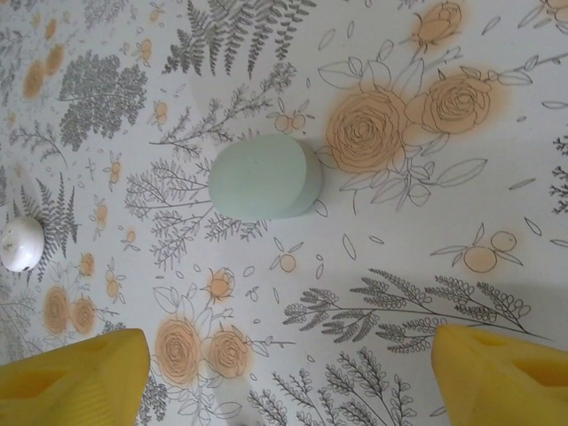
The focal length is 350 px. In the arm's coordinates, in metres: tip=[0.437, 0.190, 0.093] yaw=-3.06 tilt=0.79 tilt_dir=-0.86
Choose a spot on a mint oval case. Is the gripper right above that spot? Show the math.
Mint oval case: pixel (264, 176)
Going straight down, the gripper lands at: (375, 314)
Error right in the image: about -0.042 m
Error up in the image: about 0.066 m
Image right, in the arm's axes = (cos(yaw), sin(yaw)) = (cos(-3.06), sin(-3.06)) = (-0.997, -0.082)
Image up, in the arm's axes = (-sin(yaw), cos(yaw)) = (0.082, -0.997)
Move = error right * image right + error up * image up = -0.042 * (-0.997, -0.082) + 0.066 * (0.082, -0.997) = (0.047, -0.062) m
New position = tip + move = (0.437, 0.190) + (0.047, -0.062) = (0.484, 0.128) m
Distance to move = sqrt(0.047^2 + (-0.062)^2) = 0.078 m
Lined up (within 0.02 m)? 0.078 >= 0.02, so no
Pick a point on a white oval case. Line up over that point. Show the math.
White oval case: pixel (19, 244)
Going straight down, the gripper lands at: (375, 314)
Error right in the image: about -0.300 m
Error up in the image: about 0.048 m
Image right, in the arm's axes = (cos(yaw), sin(yaw)) = (cos(-3.06), sin(-3.06)) = (-0.997, -0.082)
Image up, in the arm's axes = (-sin(yaw), cos(yaw)) = (0.082, -0.997)
Move = error right * image right + error up * image up = -0.300 * (-0.997, -0.082) + 0.048 * (0.082, -0.997) = (0.303, -0.023) m
New position = tip + move = (0.437, 0.190) + (0.303, -0.023) = (0.740, 0.167) m
Distance to move = sqrt(0.303^2 + (-0.023)^2) = 0.304 m
Lined up to begin with (within 0.02 m)? 0.304 >= 0.02, so no
